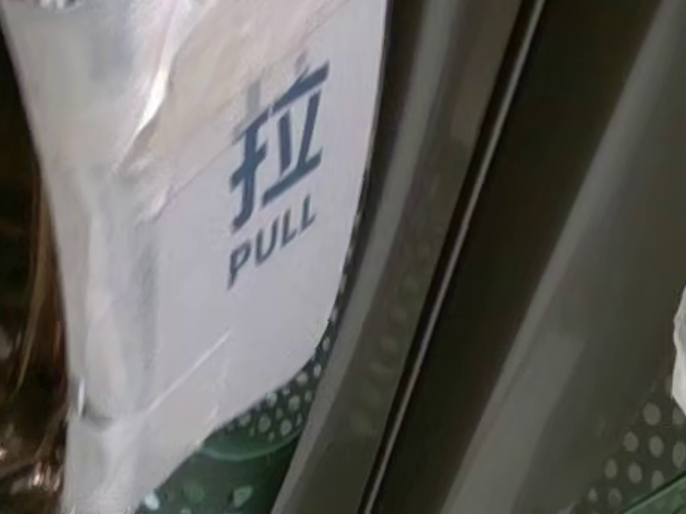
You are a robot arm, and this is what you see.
<question>How far off is the point at (523, 94) from whoever took this picture? Use cm. Return JSON.</question>
<answer>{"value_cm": 24.8}</answer>
<question>camera to the point at (151, 386) distance pls
Use cm. Return JSON.</question>
<answer>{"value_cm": 15.6}</answer>
<question>What's the distance from my viewpoint to the point at (81, 171)? Use cm. Return JSON.</question>
<answer>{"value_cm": 12.5}</answer>
<question>The point at (117, 492) — depth? Use cm. Return JSON.</question>
<answer>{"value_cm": 16.4}</answer>
<question>Please estimate how far the point at (523, 94) lies from the point at (393, 513). Use cm. Return JSON.</question>
<answer>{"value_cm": 18.1}</answer>
<question>Estimate, in the real 3D scene, the distance from the point at (117, 492) to the point at (151, 386). Use cm. Return JSON.</question>
<answer>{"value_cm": 2.3}</answer>
<question>Camera distance of the point at (375, 468)? Use cm. Return JSON.</question>
<answer>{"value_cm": 34.3}</answer>
